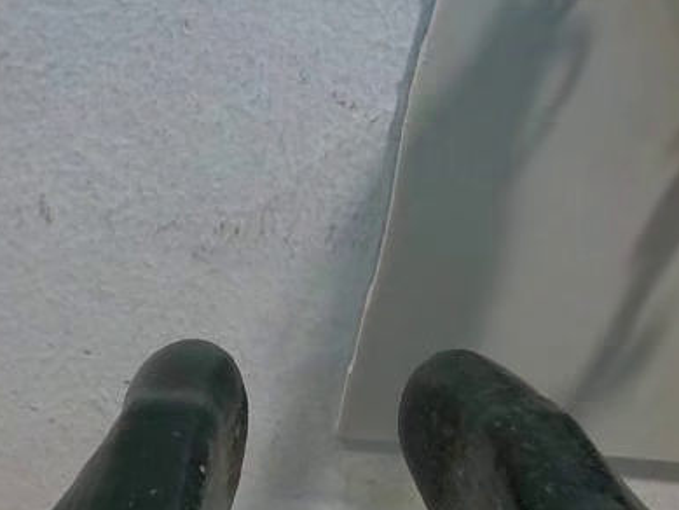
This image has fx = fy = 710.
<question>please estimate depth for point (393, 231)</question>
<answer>Looking through the camera, point (393, 231) is about 8.1 inches away.</answer>
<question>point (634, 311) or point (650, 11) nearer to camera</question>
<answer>Of point (634, 311) and point (650, 11), the camera is closer to point (650, 11).</answer>
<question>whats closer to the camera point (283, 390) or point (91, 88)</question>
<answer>Between point (283, 390) and point (91, 88), the one that comes first in depth is point (91, 88).</answer>
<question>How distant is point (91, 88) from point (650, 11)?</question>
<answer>A string stretched from point (650, 11) to point (91, 88) would measure 5.7 inches.</answer>
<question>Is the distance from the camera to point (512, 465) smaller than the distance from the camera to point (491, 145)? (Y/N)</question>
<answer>Y</answer>
